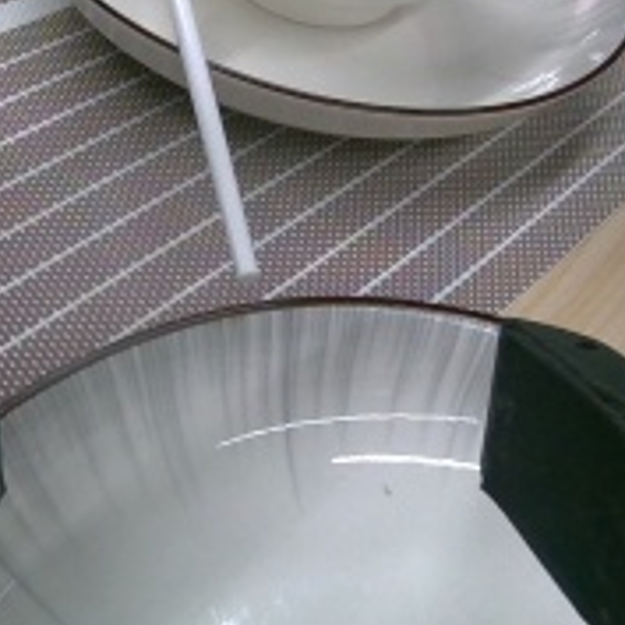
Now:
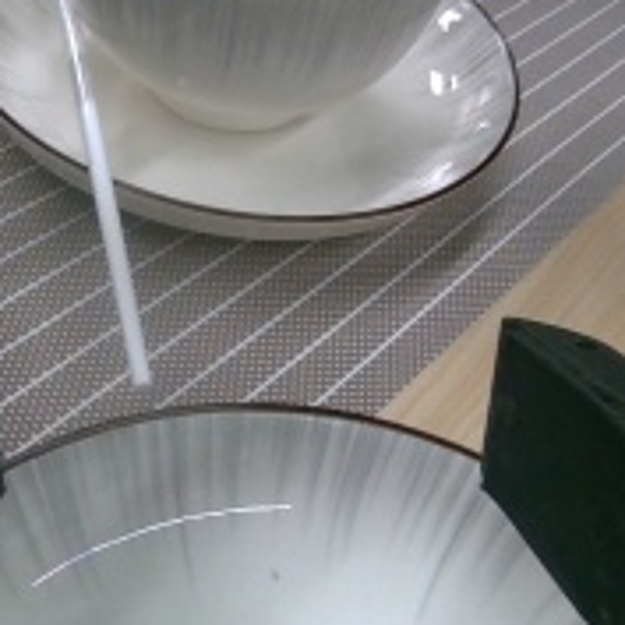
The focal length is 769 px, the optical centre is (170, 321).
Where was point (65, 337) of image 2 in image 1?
[143, 235]
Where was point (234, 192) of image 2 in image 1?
[324, 89]
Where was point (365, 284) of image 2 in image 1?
[464, 194]
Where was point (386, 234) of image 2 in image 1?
[490, 140]
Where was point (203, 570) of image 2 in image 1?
[309, 481]
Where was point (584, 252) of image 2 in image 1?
out of view
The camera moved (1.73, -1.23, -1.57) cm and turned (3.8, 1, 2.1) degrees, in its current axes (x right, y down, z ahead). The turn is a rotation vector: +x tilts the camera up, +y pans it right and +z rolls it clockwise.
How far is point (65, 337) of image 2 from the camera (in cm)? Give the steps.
Same point in image 1: (143, 235)
Lens distortion: small
Corrected for the turn = (143, 235) rotated by (-3.8, -1, -2.1) degrees = (128, 288)
Shift in x = 128 − 65 = 63 px
Pixels from centre = 128 − 170 = -42 px
Depth = (focal length × move right − pixels from centre × move ahead) ÷ shift = (769 × 1.73 − (-42) × (-1.57)) ÷ 63 = (1330.37 − 65.94) ÷ 63 = 1264.43 ÷ 63 = 20.1 cm
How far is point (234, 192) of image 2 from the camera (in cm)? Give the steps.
Same point in image 1: (324, 89)
Lens distortion: small
Corrected for the turn = (324, 89) rotated by (-3.8, -1, -2.1) degrees = (300, 139)
Shift in x = 300 − 234 = 66 px
Pixels from centre = 300 − 170 = 130 px
Depth = (focal length × move right − pixels from centre × move ahead) ÷ shift = (769 × 1.73 − 130 × (-1.57)) ÷ 66 = (1330.37 − (-204.1)) ÷ 66 = 1534.47 ÷ 66 = 23.2 cm
